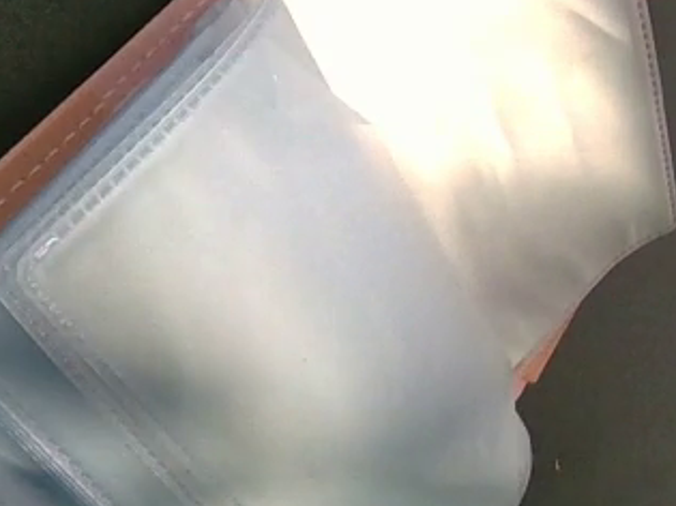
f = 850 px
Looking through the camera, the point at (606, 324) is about 212 millimeters away.
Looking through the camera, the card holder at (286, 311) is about 112 millimeters away.
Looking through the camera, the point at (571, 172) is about 167 millimeters away.
